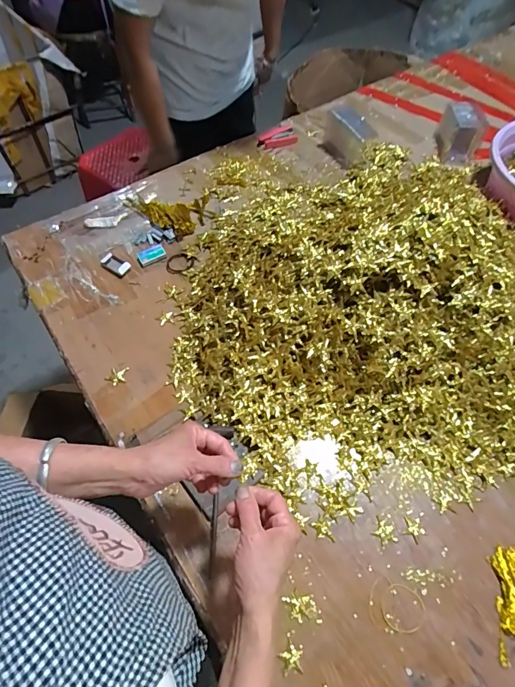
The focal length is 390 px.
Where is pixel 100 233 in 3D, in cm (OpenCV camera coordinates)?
(-33.5, -23.6, 83.7)

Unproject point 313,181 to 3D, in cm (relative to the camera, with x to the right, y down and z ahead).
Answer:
(13.4, -38.5, 93.4)

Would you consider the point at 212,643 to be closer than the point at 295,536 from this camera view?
No

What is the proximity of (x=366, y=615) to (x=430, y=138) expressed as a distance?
106.2 cm

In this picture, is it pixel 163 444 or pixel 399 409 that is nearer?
pixel 163 444

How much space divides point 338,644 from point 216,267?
23.57 inches

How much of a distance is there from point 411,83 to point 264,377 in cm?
104.1

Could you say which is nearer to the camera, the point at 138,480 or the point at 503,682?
the point at 138,480

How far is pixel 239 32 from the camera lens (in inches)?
34.28

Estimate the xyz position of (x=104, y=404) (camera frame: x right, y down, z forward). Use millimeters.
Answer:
(-253, 101, 649)

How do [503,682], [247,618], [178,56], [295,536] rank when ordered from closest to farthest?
1. [247,618]
2. [295,536]
3. [503,682]
4. [178,56]

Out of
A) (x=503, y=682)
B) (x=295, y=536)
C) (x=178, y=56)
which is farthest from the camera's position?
(x=178, y=56)

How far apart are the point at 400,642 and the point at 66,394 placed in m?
1.115

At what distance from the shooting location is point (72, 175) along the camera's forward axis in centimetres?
210.6

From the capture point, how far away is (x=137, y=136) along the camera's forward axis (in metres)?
1.327

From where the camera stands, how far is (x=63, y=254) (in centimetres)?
79.6

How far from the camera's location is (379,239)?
59.9 cm

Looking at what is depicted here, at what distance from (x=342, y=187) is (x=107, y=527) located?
83.1 centimetres

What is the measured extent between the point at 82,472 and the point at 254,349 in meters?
0.313

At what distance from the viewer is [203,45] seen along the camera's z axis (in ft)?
2.843

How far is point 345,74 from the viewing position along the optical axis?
151.6 centimetres

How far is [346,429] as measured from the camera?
61.5 centimetres

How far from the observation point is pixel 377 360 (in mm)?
607
